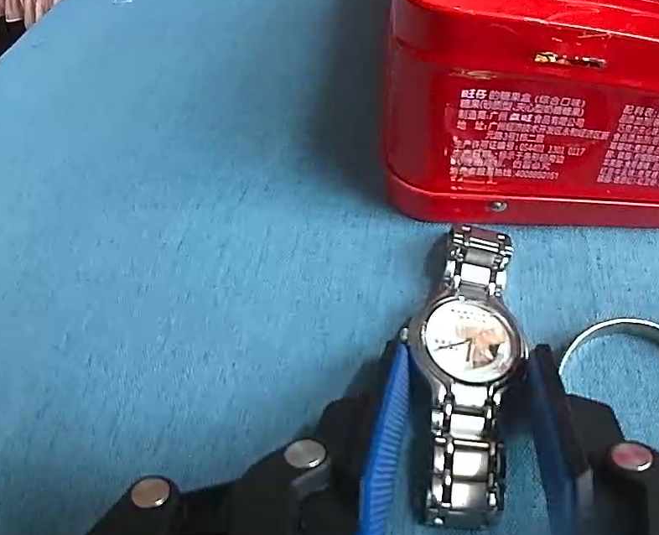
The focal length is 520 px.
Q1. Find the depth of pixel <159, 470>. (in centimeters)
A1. 11.1

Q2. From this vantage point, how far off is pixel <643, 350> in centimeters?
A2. 11.9

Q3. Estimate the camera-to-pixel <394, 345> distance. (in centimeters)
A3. 11.7

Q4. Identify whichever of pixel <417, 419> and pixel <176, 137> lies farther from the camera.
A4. pixel <176, 137>

